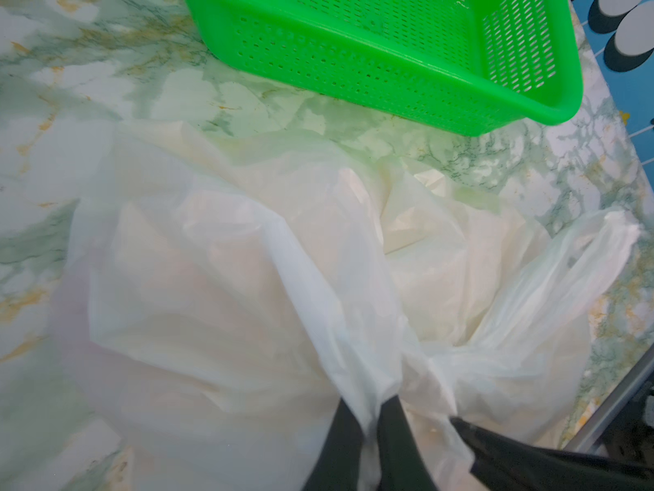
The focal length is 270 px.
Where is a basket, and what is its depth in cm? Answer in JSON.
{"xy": [397, 64], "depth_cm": 18.5}
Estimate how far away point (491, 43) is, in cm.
34.8
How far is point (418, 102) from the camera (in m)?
0.252
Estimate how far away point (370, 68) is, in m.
0.212
